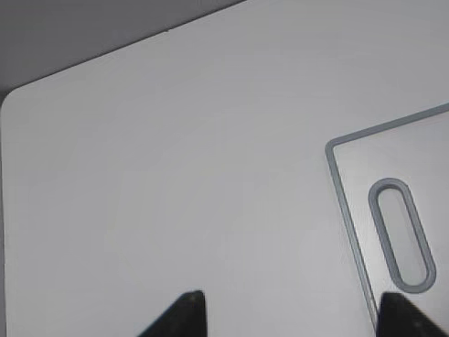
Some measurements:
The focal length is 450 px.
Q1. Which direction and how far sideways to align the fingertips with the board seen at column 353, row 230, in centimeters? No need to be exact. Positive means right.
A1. 6

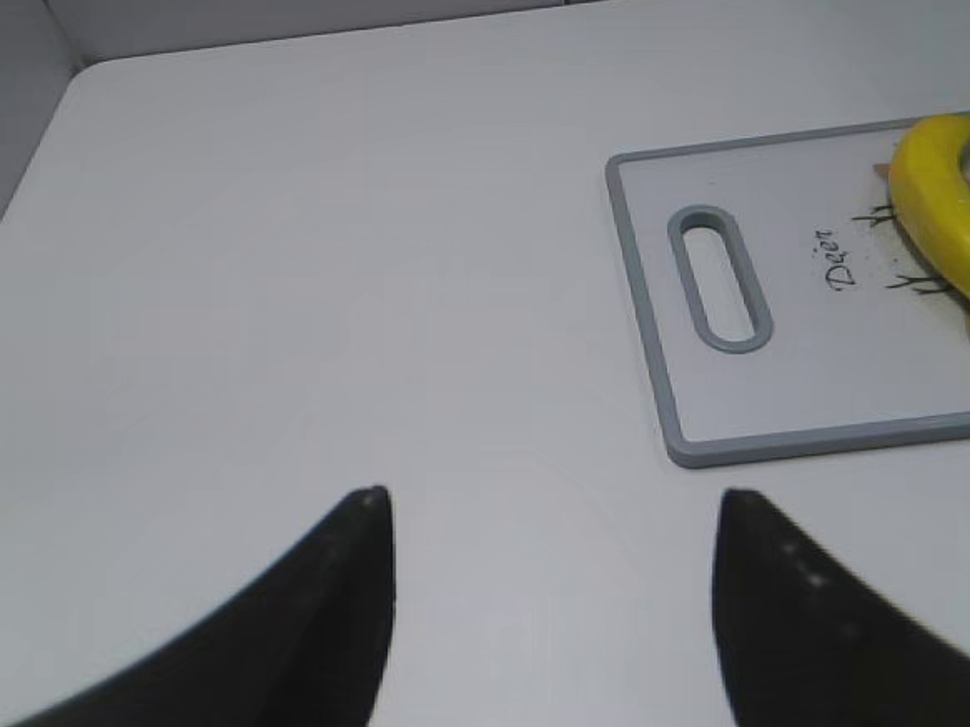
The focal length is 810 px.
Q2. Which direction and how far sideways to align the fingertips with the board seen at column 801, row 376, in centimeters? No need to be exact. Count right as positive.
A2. 13

